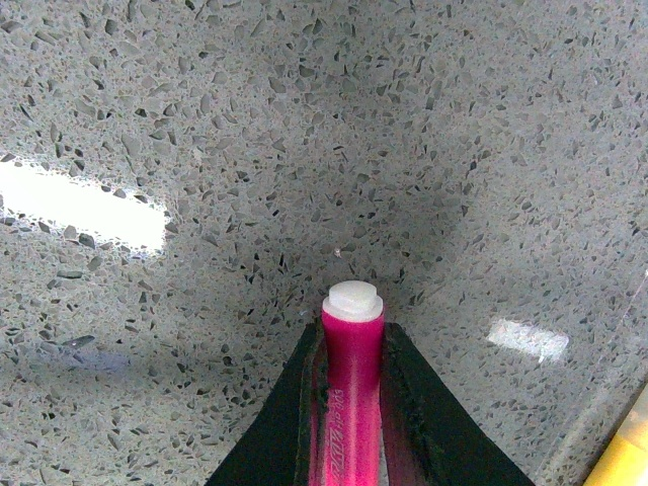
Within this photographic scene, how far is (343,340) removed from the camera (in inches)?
3.57

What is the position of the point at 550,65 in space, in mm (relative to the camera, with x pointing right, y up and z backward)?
(58, 46, -102)

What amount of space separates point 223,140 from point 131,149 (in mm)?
18

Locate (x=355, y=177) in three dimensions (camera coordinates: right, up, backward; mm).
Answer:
(7, 17, -95)

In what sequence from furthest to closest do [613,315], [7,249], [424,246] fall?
[613,315] → [424,246] → [7,249]

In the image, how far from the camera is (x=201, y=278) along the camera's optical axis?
91 mm

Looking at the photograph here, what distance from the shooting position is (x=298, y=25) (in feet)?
0.274

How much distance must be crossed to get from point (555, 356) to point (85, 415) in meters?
0.133

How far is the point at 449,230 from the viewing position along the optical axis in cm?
10.5

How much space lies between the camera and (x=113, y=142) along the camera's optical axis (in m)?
0.080

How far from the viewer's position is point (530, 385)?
0.415ft

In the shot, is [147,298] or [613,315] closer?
[147,298]

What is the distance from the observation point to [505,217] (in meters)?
0.109

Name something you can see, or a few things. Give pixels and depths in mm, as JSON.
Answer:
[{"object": "pink pen", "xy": [353, 389], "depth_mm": 93}]

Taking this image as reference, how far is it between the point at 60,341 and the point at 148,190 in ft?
0.126

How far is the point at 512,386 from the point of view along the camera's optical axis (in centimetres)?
12.5

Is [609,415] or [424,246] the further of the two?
[609,415]

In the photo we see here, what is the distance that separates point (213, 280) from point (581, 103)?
106 mm
